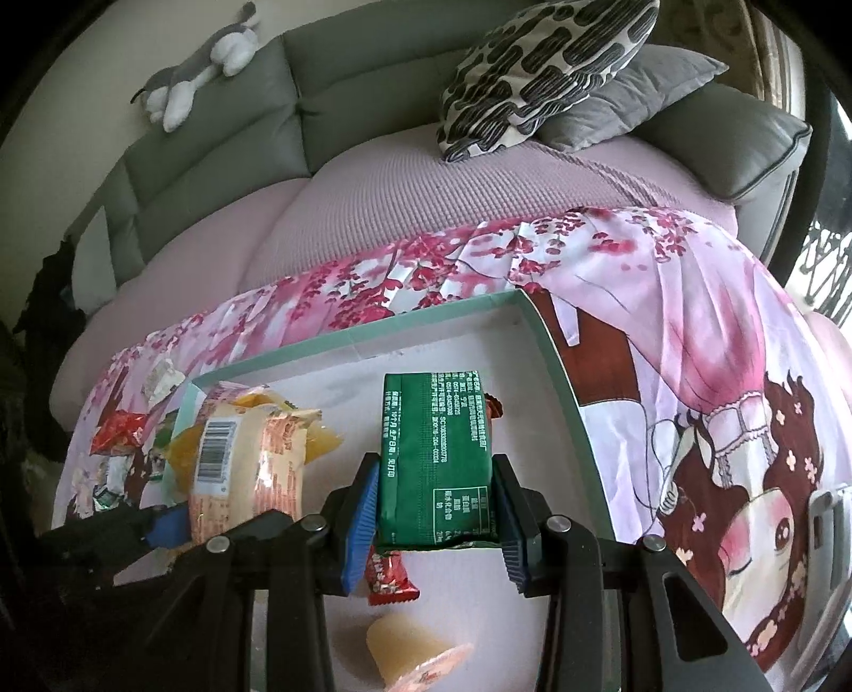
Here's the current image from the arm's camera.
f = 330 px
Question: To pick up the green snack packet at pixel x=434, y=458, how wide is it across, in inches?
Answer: 1.5

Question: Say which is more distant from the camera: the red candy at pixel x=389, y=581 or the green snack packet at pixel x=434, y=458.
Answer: red candy

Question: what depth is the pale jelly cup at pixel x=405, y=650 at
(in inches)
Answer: 3.9

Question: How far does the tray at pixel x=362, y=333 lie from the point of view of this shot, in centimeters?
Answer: 22.1

